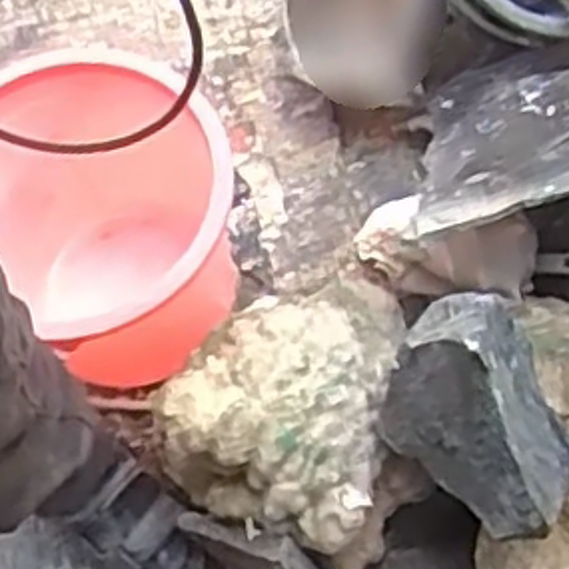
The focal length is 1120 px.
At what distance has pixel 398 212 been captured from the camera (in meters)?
1.29

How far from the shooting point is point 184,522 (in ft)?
3.83

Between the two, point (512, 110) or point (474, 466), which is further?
point (512, 110)

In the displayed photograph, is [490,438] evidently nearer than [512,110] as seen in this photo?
Yes

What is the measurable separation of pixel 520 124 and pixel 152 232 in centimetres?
45.3

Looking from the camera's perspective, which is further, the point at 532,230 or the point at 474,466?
the point at 532,230

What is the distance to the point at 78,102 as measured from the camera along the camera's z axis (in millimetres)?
1183

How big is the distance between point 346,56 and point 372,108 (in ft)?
0.26

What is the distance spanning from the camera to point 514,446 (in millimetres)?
973

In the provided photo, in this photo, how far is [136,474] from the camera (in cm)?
119.7

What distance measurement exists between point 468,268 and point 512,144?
142 mm

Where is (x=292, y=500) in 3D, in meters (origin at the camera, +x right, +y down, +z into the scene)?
(0.009, 0.201, 1.054)

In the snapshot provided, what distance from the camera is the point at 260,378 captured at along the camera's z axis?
1089 millimetres

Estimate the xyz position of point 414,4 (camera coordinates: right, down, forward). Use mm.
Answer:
(170, -365, 1450)

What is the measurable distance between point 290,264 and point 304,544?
39.2cm

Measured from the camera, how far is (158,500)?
3.917ft

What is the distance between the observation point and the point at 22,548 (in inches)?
48.78

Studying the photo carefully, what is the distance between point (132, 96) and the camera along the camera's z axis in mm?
1174

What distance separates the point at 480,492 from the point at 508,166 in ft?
1.11

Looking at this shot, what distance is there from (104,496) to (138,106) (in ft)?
1.32

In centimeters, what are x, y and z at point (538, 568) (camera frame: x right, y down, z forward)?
(24.3, 27.1, 106.3)
